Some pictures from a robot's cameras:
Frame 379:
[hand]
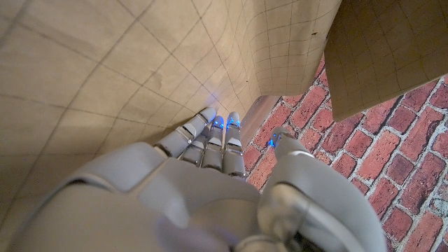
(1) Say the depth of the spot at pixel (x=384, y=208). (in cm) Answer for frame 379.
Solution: 48.3 cm
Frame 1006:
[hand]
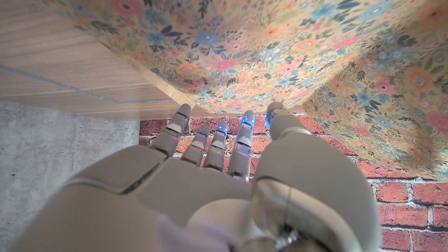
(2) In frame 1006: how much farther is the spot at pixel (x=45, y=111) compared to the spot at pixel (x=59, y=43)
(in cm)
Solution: 25.9 cm
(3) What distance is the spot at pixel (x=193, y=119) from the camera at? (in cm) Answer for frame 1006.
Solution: 60.4 cm
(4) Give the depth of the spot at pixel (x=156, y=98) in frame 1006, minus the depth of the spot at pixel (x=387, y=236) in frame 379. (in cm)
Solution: -12.0 cm
